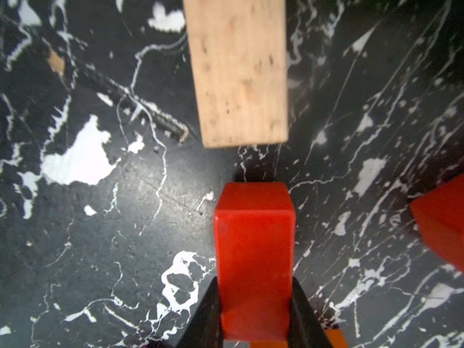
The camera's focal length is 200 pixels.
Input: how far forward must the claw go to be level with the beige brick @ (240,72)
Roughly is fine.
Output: Approx. 1 centimetre
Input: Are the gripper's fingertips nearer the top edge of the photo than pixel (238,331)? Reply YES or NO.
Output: YES
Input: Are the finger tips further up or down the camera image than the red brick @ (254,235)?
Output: Down
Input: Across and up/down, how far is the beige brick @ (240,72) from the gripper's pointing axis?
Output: Left 0.7 centimetres and up 8.8 centimetres
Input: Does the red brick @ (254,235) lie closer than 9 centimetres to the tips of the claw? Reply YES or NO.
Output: YES
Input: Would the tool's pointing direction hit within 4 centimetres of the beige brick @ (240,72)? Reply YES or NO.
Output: NO
